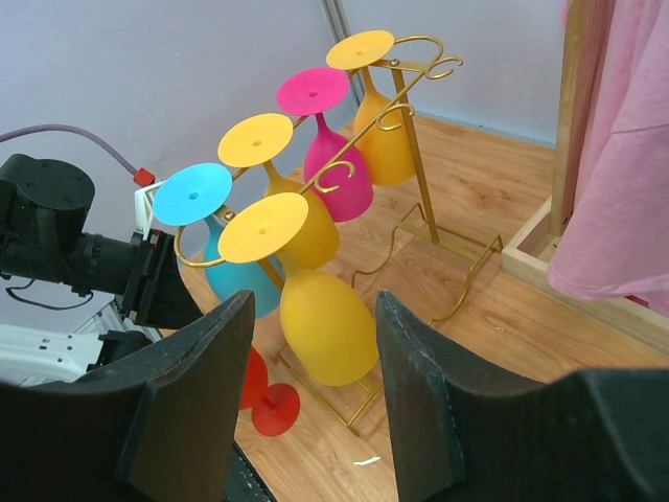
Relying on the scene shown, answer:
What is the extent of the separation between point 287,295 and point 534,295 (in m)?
0.38

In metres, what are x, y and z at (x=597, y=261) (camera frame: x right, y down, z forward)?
(0.225, 0.011, 0.340)

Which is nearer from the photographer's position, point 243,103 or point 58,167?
point 58,167

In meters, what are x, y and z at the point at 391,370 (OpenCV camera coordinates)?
(0.017, 0.034, 0.114)

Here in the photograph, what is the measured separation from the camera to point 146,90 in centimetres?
73.5

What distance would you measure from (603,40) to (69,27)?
728mm

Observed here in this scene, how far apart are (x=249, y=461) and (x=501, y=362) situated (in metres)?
0.36

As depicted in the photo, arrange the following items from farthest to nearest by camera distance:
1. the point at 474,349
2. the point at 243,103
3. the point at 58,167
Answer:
the point at 243,103 > the point at 474,349 > the point at 58,167

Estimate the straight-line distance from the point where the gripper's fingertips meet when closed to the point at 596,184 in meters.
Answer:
0.27

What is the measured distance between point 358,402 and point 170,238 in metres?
0.32

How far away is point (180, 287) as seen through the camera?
44.8cm

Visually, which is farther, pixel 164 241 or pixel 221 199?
pixel 164 241

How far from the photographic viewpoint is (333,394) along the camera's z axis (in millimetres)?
560

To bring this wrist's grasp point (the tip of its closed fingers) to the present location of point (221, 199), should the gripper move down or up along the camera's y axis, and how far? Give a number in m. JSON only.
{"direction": "up", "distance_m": 0.062}

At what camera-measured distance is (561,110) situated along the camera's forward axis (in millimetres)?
447

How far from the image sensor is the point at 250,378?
47.8 centimetres

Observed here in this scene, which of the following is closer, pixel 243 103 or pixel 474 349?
pixel 474 349

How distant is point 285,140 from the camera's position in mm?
367

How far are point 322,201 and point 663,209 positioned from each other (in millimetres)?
307

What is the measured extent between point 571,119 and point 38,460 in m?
0.53

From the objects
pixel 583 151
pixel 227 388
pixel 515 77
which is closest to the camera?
pixel 227 388

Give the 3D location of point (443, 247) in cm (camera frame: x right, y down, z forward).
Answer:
(18.0, -0.2, 65.3)

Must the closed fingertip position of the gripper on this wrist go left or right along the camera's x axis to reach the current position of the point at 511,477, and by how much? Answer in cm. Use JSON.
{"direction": "right", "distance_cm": 2.8}

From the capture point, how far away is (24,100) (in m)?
0.63

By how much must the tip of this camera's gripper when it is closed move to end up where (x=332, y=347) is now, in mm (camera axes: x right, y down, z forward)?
(8, 64, 193)

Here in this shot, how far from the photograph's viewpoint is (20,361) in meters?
0.50

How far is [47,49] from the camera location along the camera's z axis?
24.47 inches
